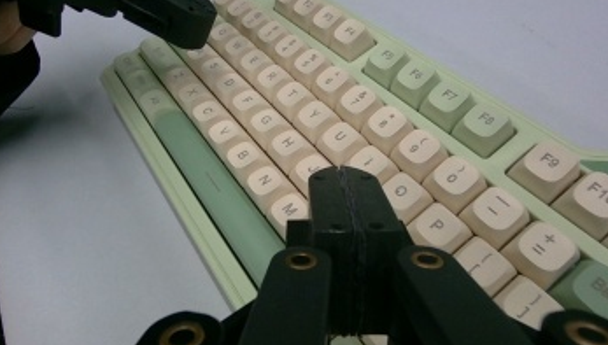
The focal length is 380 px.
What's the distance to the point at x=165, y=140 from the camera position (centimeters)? 19 cm
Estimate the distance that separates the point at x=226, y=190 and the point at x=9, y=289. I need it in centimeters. 13 cm
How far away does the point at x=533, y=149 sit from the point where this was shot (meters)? 0.14 m
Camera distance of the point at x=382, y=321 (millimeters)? 76 mm
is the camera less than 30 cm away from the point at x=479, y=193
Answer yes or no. yes
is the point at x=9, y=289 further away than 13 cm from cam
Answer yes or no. yes
